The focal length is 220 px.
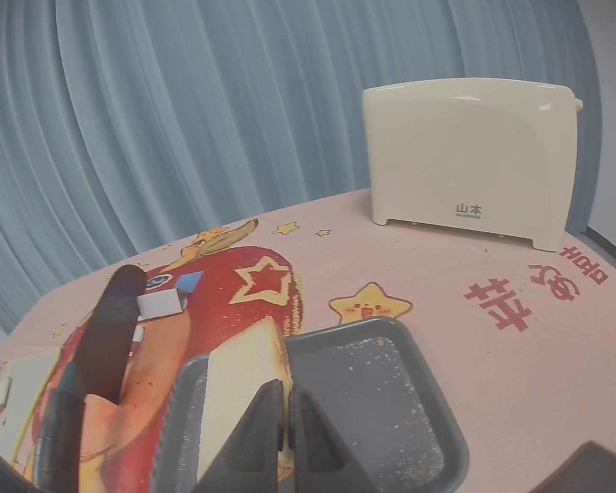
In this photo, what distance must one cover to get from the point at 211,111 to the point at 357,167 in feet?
1.966

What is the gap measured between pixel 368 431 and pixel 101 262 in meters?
1.427

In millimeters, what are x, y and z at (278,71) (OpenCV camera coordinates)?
(-90, -626, 679)

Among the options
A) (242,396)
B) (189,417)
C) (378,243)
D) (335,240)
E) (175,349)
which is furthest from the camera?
(335,240)

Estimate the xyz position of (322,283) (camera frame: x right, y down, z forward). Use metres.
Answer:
(0.014, 0.035, 0.204)

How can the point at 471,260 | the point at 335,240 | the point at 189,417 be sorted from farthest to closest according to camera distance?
the point at 335,240 > the point at 471,260 > the point at 189,417

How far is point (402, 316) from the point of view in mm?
152

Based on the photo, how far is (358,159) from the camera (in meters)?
0.867

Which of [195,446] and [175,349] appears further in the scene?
[175,349]

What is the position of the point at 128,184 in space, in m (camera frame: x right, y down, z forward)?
(-0.777, -0.296, 0.782)

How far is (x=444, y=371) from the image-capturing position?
108 millimetres

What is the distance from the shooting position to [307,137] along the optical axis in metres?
0.809

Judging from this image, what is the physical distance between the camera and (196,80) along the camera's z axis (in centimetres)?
65.2

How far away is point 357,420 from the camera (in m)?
0.093

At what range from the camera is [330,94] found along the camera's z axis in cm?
73.5

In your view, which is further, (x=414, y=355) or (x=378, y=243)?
(x=378, y=243)

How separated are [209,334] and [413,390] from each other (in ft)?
0.538

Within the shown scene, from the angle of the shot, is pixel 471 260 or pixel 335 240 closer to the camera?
pixel 471 260

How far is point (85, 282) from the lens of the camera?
0.375 m

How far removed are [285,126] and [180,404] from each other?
860 mm

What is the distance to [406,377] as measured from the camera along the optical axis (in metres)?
0.108

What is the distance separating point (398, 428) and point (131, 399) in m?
0.195
